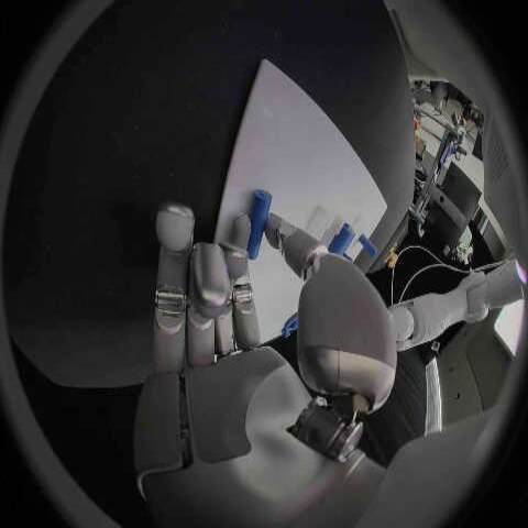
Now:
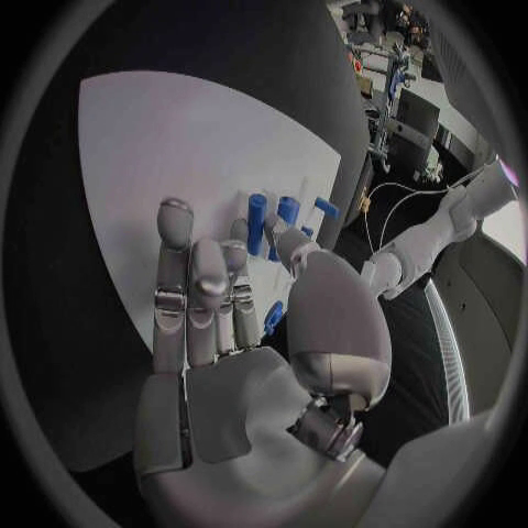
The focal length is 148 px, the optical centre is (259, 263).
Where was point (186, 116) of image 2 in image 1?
[312, 132]
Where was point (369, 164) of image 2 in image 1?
[405, 222]
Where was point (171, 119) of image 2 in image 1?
[304, 129]
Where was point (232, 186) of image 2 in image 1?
[318, 196]
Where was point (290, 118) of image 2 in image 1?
[364, 163]
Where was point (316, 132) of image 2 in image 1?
[376, 180]
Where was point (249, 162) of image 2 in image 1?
[332, 184]
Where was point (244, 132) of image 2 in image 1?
[337, 162]
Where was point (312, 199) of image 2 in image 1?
[359, 234]
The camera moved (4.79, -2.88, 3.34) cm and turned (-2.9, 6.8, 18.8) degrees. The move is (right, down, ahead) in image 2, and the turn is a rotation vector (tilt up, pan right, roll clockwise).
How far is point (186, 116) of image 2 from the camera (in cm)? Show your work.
Same point in image 1: (312, 132)
Lens distortion: too large to triangulate
Depth by eye ~ 7.0 cm
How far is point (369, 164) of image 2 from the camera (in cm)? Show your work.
Same point in image 1: (405, 222)
Lens distortion: too large to triangulate
Depth by eye ~ 106.5 cm
